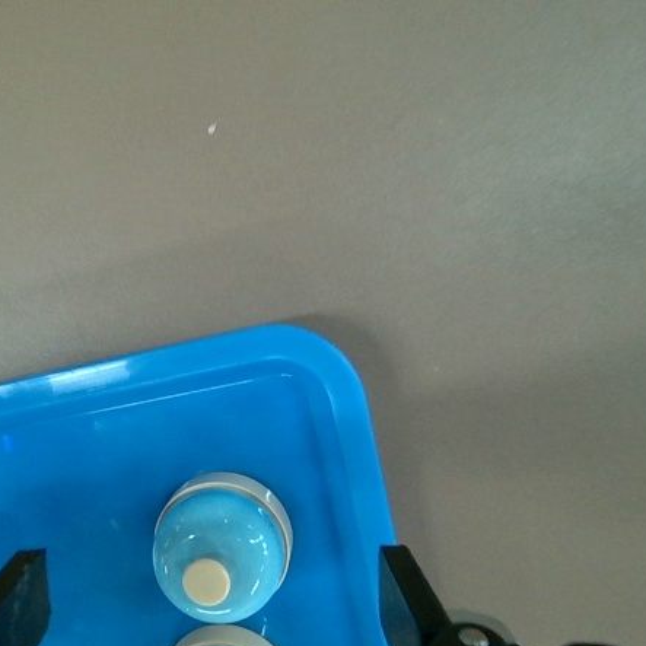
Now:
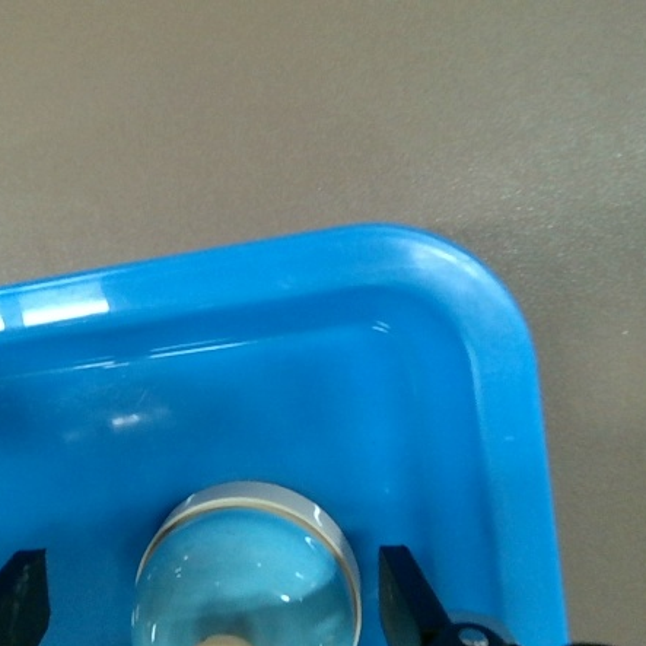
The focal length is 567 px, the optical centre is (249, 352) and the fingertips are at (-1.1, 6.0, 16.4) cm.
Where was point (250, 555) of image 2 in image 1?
[219, 514]
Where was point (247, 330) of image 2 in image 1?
[212, 382]
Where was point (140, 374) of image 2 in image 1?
[151, 410]
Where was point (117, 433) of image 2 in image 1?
[139, 447]
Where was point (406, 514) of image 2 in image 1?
[311, 482]
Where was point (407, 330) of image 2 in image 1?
[299, 379]
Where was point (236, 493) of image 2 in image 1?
[212, 479]
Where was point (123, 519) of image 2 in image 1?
[145, 498]
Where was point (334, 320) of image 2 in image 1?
[260, 373]
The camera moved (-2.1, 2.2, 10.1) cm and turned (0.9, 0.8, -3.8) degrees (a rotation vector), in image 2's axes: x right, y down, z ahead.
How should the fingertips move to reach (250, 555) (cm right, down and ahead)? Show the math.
Match in image 1: (219, 514)
Lens distortion: small
With the camera's turn undone = (219, 514) rotated by (-0.9, -0.8, 3.8) degrees = (200, 521)
Disparity in x = 200 - 250 = -50 px
Pixels from centre = 200 - 249 = -49 px
Depth = (focal length · move right - pixels from centre · move ahead) / disparity = (567 · (-2.1) - (-49) · 10.1) / (-50) = (-1190.7 - (-494.9)) / (-50) = -695.8 / (-50) = 13.9 cm
Right of the camera = (x - centre x) · depth / focal length = (250 - 249) · 13.9 / 567 = 0.0 cm
Down from the camera = (y - centre y) · depth / focal length = (555 - 352) · 13.9 / 567 = 5.0 cm
Offset = (right, down, depth) - fingertips = (0.0, 5.0, 13.9) - (-1.1, 6.0, 16.4) = (1.1, -1.0, -2.5) cm
Between the fingers? maybe
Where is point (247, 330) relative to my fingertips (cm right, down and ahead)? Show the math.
Match in image 1: (212, 382)
Lens distortion: small
With the camera's turn undone = (212, 382) rotated by (-0.9, -0.8, 3.8) degrees = (202, 388)
Disparity in y = 388 - 330 = 58 px
Pixels from centre = 388 - 352 = 36 px
Depth = (focal length · move down - pixels from centre · move ahead) / disparity = (567 · 2.2 - 36 · 10.1) / 58 = (1247.4 - 363.6) / 58 = 883.8 / 58 = 15.2 cm
Right of the camera = (x - centre x) · depth / focal length = (247 - 249) · 15.2 / 567 = -0.1 cm
Down from the camera = (y - centre y) · depth / focal length = (330 - 352) · 15.2 / 567 = -0.6 cm
Offset = (right, down, depth) - fingertips = (-0.1, -0.6, 15.2) - (-1.1, 6.0, 16.4) = (1.0, -6.6, -1.2) cm
Between the fingers? no
